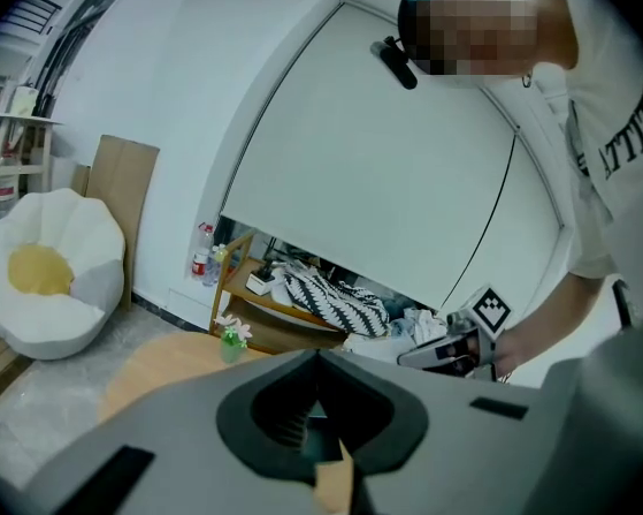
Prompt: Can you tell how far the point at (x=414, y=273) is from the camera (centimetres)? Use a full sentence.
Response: The z-distance from the camera to the point at (x=414, y=273) is 115.7 cm.

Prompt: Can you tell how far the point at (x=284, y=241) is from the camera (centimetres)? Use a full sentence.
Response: The distance from the camera to the point at (x=284, y=241) is 102.7 cm.

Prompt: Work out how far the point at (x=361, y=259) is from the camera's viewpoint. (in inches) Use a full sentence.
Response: From where the picture was taken, the point at (x=361, y=259) is about 43.2 in away.

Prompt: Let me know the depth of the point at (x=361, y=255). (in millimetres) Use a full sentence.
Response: The z-distance from the camera to the point at (x=361, y=255) is 1087 mm.

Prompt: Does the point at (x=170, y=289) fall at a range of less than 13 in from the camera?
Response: no

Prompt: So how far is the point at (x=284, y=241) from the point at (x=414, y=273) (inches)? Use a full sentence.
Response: A straight line from the point at (x=284, y=241) to the point at (x=414, y=273) would be 36.4 in long.

